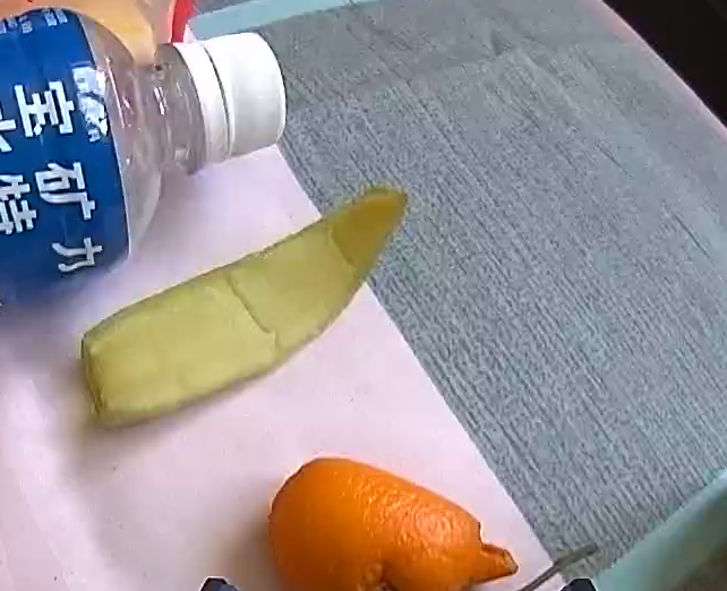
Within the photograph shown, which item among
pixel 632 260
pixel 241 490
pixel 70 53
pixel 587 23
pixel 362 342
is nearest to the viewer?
pixel 70 53

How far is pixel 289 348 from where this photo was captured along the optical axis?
0.160 m

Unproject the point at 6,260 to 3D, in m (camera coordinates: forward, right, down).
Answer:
(0.120, -0.067, -0.009)

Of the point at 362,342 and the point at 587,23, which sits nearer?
the point at 362,342

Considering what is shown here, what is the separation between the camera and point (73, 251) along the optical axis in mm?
129

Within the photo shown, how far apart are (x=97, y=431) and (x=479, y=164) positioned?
0.129 metres

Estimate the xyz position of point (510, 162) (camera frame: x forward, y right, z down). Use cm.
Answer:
(20.6, 4.4, -4.1)

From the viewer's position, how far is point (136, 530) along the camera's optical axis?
0.133 m

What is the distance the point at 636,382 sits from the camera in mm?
174

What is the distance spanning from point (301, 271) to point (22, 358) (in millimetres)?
70

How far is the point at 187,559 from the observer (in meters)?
0.132

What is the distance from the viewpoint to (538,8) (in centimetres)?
25.4

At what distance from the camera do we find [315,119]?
0.658 feet

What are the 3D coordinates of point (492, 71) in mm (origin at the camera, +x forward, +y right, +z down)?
(226, 42, -77)

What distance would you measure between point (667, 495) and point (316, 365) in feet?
0.306

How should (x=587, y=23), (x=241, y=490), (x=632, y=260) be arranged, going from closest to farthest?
(x=241, y=490), (x=632, y=260), (x=587, y=23)

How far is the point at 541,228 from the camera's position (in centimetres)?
19.4

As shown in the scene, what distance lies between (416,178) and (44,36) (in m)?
0.109

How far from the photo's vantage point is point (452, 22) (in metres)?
0.238

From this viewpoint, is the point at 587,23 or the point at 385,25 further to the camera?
the point at 587,23

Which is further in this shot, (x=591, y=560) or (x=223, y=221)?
(x=223, y=221)

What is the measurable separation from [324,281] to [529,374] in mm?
55
